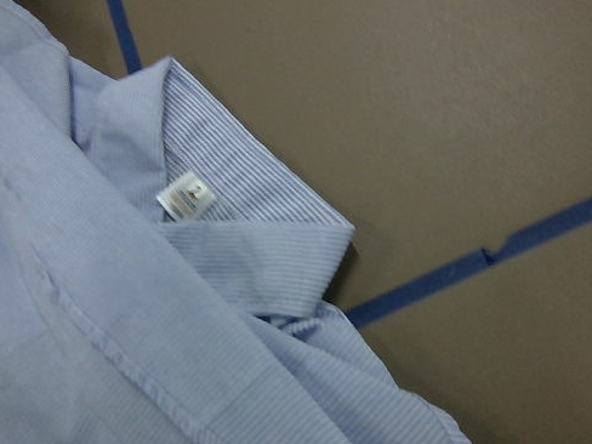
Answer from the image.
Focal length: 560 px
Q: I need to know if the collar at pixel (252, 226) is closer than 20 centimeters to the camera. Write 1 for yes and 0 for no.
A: 0
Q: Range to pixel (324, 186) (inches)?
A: 10.9 inches from the camera.
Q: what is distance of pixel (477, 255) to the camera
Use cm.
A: I'd say 24.0 centimeters.
